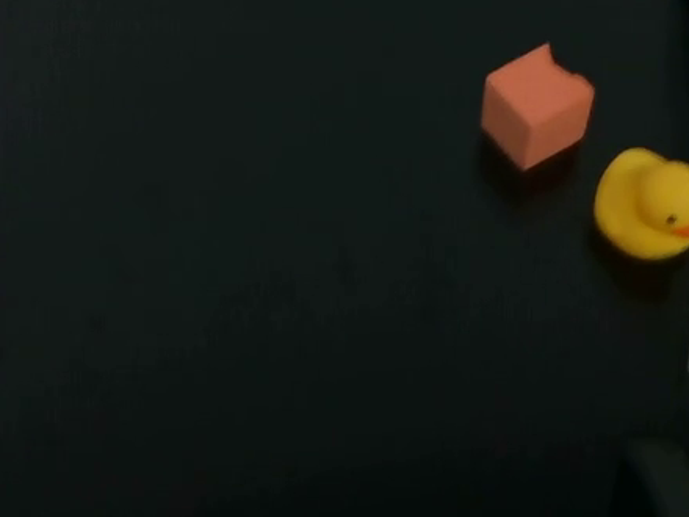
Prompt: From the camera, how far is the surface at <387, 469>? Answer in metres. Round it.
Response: 0.41 m.

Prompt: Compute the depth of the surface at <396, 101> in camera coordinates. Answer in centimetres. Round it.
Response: 52 cm.

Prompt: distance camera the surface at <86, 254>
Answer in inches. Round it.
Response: 19 in.

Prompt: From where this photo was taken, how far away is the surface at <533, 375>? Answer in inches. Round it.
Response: 17 in.

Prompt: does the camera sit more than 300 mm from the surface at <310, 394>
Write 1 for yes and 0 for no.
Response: 1

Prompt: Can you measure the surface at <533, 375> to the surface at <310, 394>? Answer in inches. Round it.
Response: 4 in.

